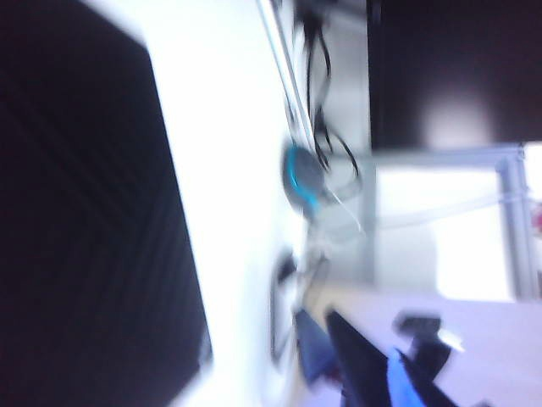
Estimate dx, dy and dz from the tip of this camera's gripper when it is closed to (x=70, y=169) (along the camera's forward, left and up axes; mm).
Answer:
(9, 46, 47)

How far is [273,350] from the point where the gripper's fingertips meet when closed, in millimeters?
302

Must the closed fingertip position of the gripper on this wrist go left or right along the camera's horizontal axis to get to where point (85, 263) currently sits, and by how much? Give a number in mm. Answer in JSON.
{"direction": "left", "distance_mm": 46}

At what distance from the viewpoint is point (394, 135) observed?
559mm

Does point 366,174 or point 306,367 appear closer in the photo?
point 306,367

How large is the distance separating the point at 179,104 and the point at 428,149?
1.615 feet

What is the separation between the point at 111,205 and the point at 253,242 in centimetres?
18.2

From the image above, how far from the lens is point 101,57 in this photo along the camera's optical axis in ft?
0.382

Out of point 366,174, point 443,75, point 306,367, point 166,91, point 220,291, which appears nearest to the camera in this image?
point 166,91

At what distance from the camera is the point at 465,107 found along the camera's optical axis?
0.487 metres

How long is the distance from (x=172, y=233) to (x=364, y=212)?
66.0 centimetres

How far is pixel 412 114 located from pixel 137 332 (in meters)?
0.466

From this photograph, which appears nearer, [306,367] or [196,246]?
[196,246]

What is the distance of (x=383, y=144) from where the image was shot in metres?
0.583

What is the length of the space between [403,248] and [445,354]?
1.320ft

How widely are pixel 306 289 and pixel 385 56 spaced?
34.0 cm

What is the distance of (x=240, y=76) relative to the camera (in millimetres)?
264

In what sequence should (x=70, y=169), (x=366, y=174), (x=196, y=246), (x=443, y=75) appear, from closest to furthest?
(x=70, y=169), (x=196, y=246), (x=443, y=75), (x=366, y=174)

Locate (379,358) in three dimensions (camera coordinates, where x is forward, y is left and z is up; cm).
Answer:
(31.6, -8.3, -12.6)

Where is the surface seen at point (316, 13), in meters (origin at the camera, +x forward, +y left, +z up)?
(0.462, -0.046, 0.229)

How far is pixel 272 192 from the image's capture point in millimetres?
352

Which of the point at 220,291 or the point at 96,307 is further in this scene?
the point at 220,291

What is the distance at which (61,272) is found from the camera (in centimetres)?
10.2

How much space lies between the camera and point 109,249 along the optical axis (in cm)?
12.3

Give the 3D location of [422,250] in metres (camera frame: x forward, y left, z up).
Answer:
(0.742, -0.277, -0.089)

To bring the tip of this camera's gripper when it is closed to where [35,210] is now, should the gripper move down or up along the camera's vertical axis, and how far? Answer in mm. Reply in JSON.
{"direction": "up", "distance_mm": 36}

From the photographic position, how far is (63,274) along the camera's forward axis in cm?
10.3
